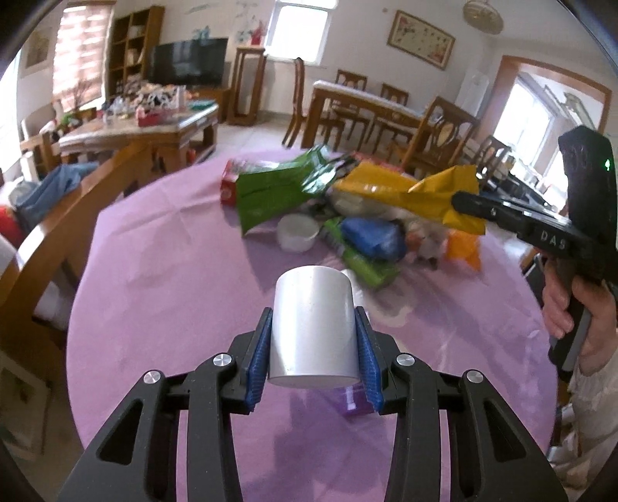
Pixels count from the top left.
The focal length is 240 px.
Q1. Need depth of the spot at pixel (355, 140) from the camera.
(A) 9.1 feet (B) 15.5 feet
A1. A

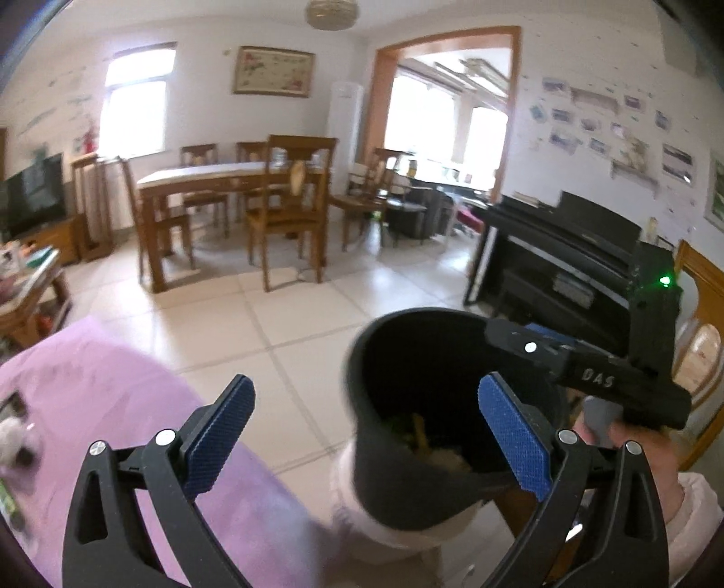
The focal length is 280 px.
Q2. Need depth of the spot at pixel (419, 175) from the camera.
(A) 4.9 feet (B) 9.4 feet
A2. B

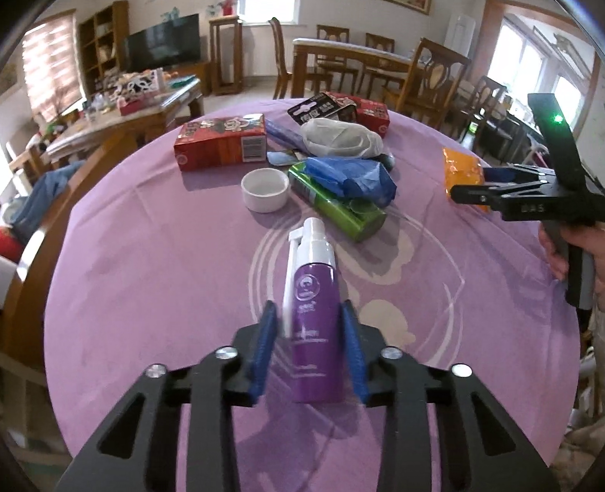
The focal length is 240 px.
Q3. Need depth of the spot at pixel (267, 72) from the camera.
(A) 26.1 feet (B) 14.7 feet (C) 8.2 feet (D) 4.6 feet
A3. C

